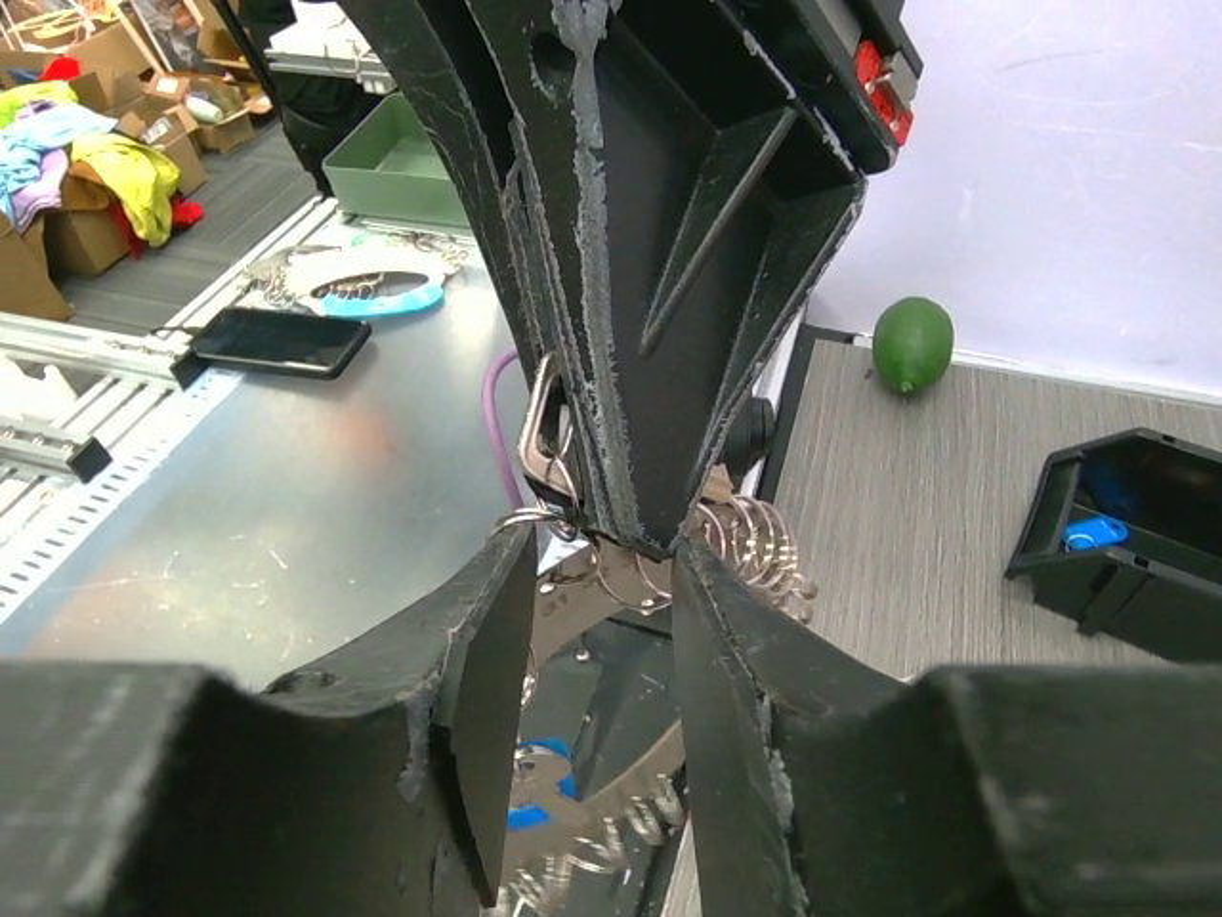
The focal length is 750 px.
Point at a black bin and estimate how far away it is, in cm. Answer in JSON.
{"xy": [1148, 591], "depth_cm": 41.9}
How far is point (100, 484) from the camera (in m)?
0.59
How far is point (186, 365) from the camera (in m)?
0.66
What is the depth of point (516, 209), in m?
0.12
